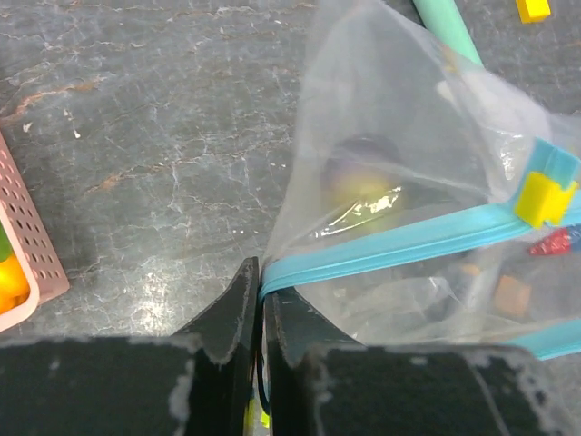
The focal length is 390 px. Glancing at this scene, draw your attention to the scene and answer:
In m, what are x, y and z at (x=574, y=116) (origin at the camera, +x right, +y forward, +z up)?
(0.309, 0.445, 0.111)

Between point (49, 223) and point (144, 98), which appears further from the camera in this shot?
point (144, 98)

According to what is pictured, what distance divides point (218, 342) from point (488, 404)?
5.3 centimetres

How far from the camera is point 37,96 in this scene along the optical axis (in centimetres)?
36.3

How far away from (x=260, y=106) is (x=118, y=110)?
14.0cm

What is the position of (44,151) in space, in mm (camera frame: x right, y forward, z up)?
(-235, 359, 64)

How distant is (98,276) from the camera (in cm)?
35.3

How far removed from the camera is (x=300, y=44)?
0.409m

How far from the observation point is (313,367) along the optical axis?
0.110 feet

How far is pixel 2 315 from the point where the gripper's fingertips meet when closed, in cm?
23.0

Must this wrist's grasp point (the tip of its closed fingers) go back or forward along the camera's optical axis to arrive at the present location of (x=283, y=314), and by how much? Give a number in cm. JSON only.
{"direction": "back", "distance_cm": 5.8}

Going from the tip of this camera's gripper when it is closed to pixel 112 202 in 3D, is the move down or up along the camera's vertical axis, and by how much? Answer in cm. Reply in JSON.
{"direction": "up", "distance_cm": 3.4}

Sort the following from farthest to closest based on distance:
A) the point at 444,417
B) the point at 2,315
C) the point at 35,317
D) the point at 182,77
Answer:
the point at 182,77 > the point at 35,317 > the point at 2,315 > the point at 444,417

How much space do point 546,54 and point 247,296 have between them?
49.8 cm

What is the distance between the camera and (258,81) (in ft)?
1.304

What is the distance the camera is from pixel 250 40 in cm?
40.1

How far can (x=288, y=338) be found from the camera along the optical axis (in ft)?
0.252

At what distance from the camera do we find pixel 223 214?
1.236 ft

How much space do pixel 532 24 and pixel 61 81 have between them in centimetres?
50.7

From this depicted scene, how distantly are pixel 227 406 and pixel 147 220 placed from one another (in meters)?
0.340

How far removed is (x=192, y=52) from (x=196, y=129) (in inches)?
3.19

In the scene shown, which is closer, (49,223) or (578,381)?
(49,223)

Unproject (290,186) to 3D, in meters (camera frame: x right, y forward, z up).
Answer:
(0.000, 0.389, 0.031)

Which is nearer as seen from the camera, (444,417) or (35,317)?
(444,417)

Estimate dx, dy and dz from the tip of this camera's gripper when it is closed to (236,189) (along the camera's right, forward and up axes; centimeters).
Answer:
(-4.2, 23.3, 4.7)

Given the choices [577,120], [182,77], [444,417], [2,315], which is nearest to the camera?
[444,417]

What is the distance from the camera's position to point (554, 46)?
452 millimetres
